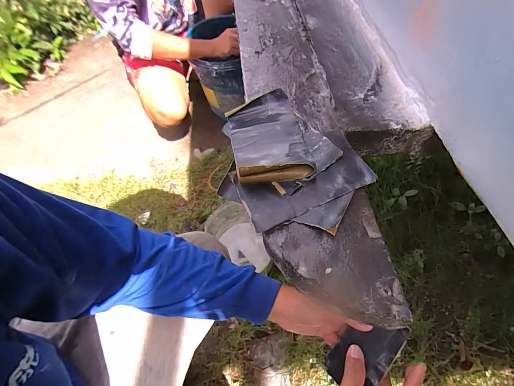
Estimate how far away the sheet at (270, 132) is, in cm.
25.9
